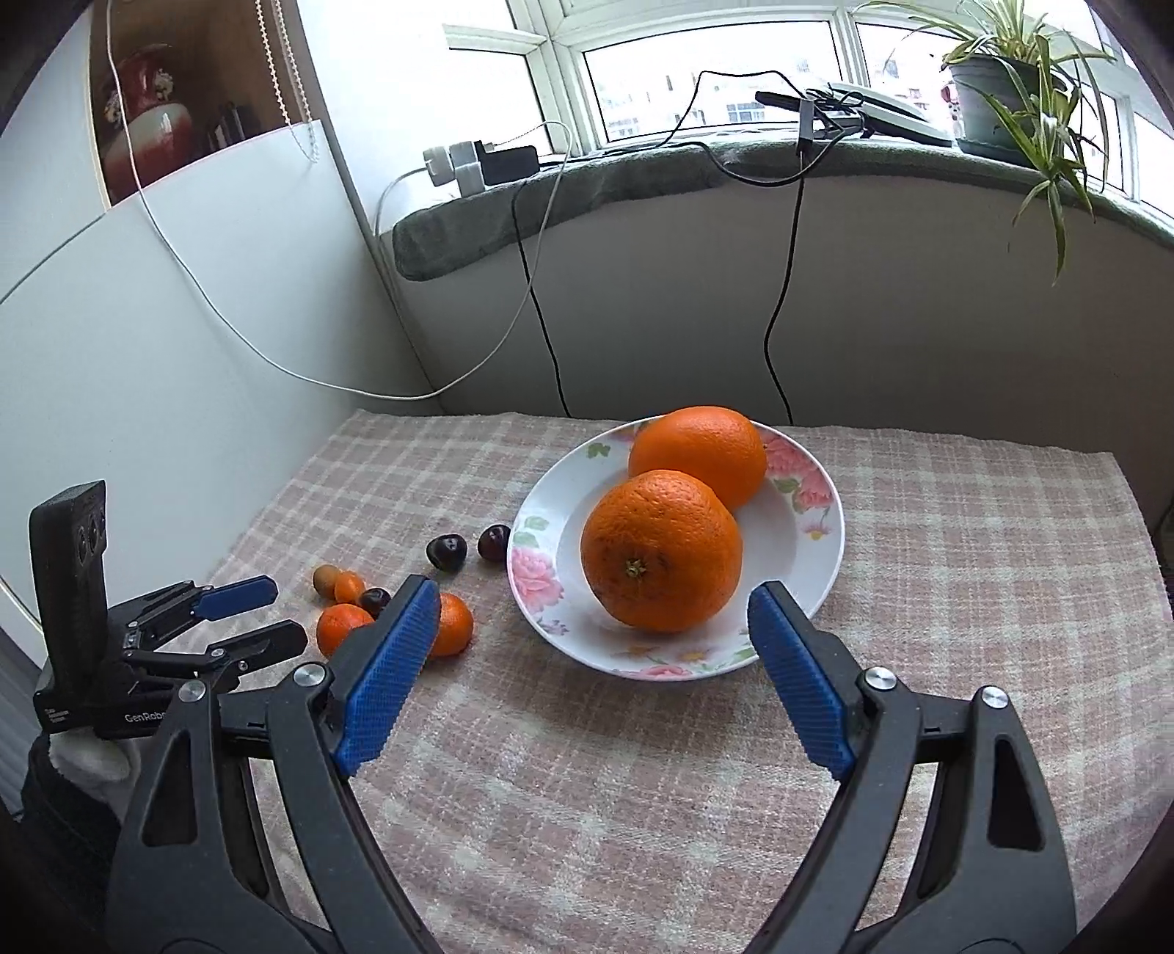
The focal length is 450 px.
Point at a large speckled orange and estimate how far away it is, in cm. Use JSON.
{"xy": [658, 544], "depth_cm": 17.5}
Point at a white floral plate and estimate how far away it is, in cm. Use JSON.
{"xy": [792, 525], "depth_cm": 22.2}
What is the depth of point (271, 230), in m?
0.377
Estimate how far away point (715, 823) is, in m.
0.135
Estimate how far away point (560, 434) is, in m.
0.373
